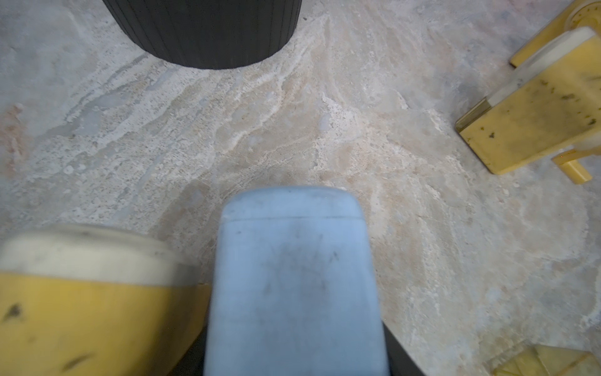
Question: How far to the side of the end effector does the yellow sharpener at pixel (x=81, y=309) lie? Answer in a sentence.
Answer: With respect to the gripper tips, the lateral displacement of the yellow sharpener at pixel (x=81, y=309) is 0.054 meters to the left.

